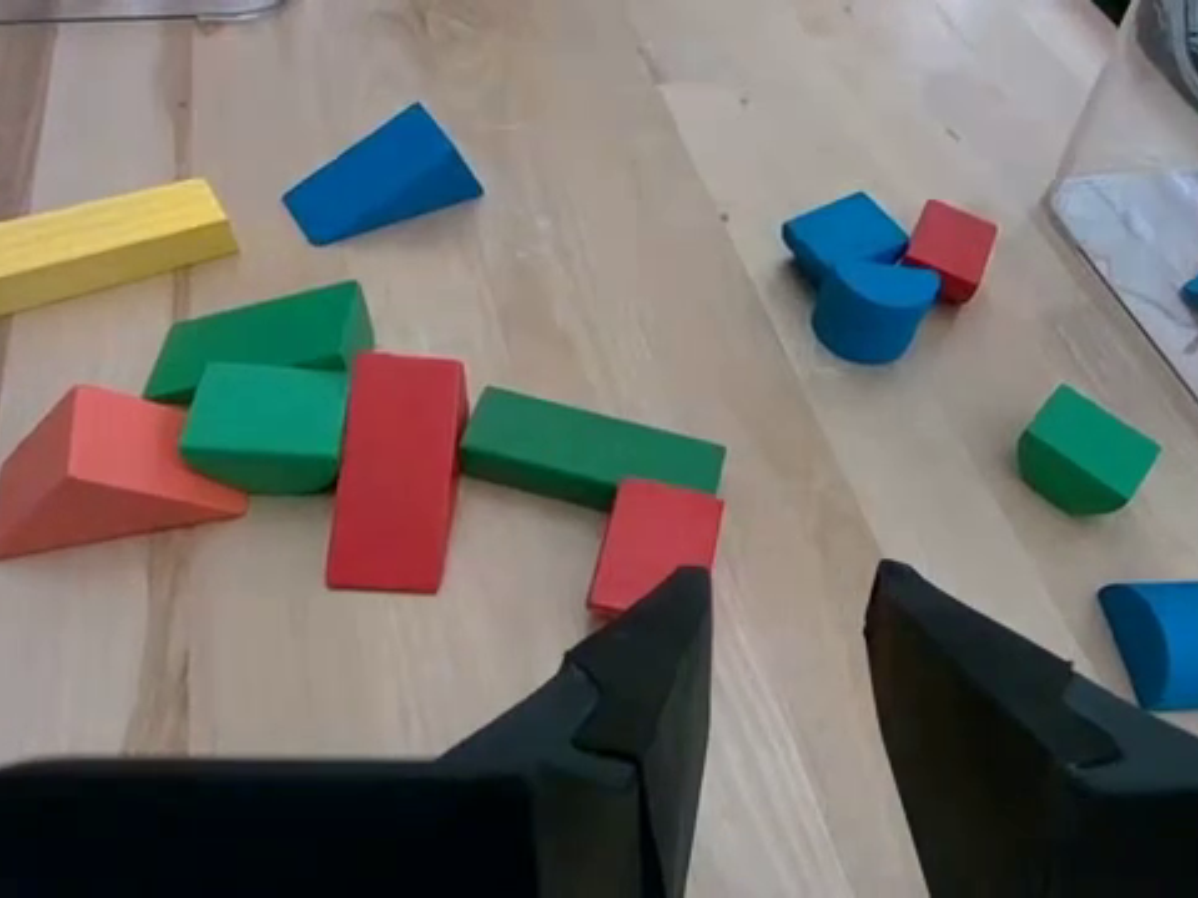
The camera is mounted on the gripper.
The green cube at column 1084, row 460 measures 37 mm across.
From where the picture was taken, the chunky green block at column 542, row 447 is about 233 mm away.
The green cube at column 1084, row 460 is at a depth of 256 mm.
